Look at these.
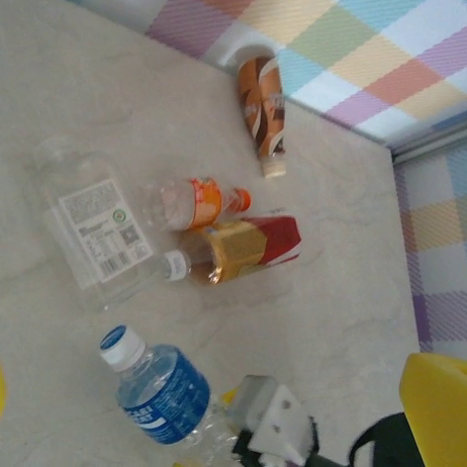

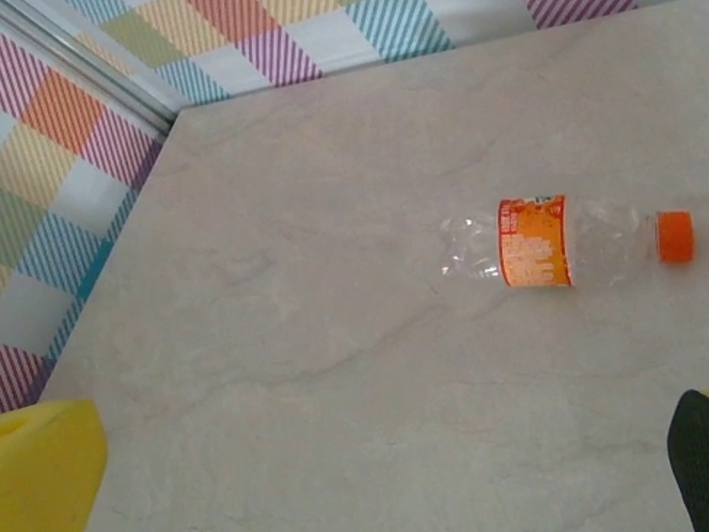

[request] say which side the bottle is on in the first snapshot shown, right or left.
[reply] left
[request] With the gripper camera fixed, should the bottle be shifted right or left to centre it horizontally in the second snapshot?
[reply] left
